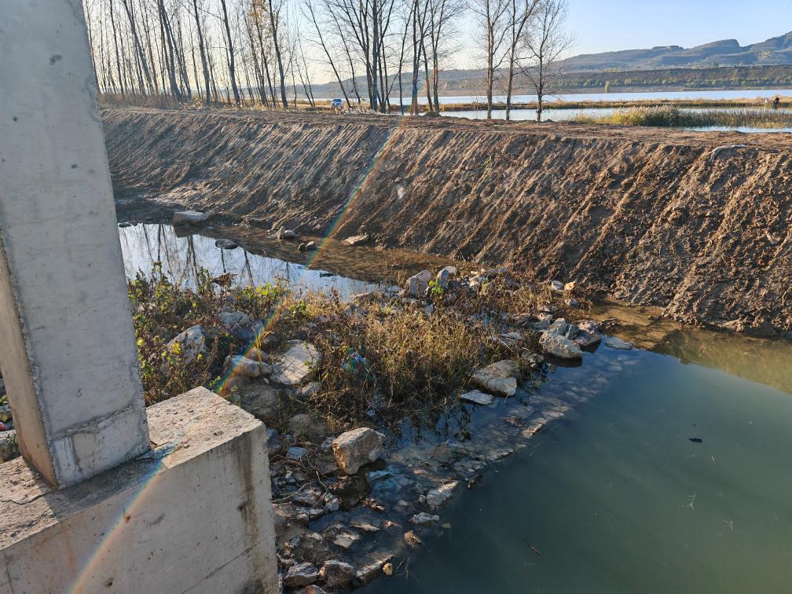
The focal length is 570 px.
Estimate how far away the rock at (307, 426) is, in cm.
523.8
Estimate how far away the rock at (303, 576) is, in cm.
367.2
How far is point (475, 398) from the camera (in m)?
6.004
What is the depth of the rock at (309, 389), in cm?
561.3
